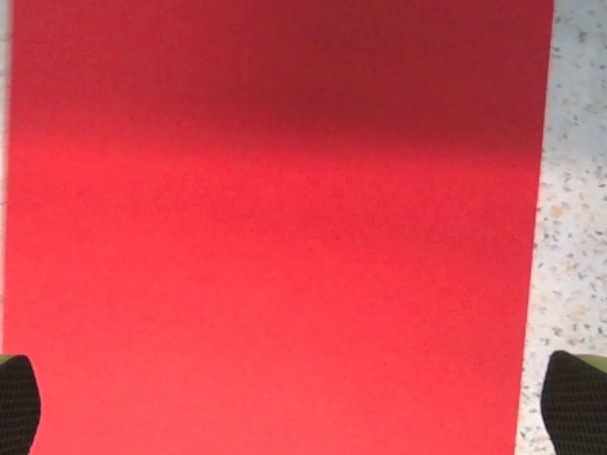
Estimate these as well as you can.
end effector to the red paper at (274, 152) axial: 4.1 inches
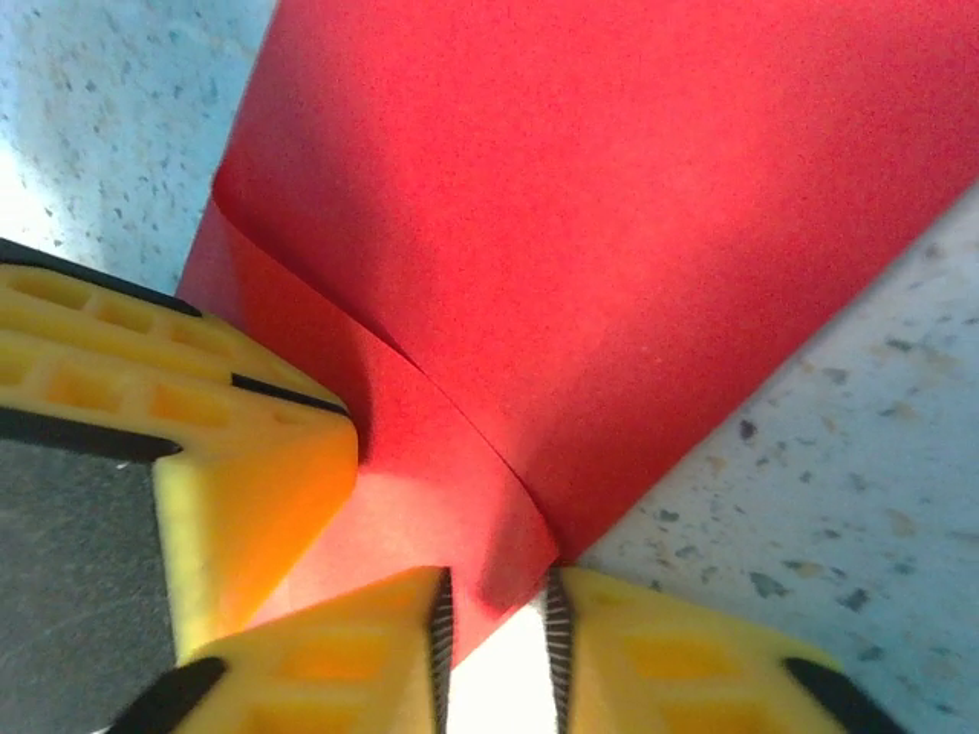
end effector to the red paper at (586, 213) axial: 0.5 inches
